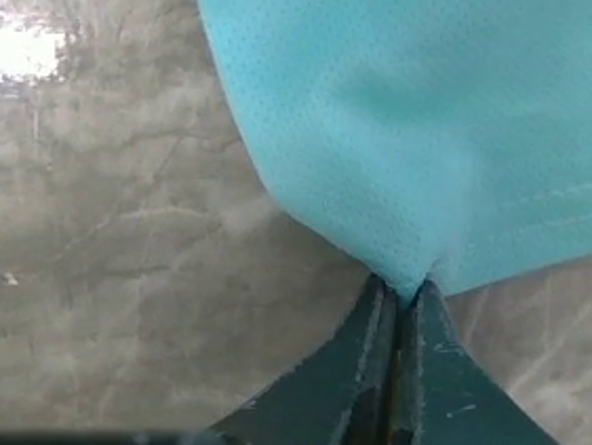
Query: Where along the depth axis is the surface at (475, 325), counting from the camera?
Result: 16.7 centimetres.
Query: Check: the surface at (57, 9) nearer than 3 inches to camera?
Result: Nope.
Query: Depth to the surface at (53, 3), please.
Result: 13.3 centimetres.
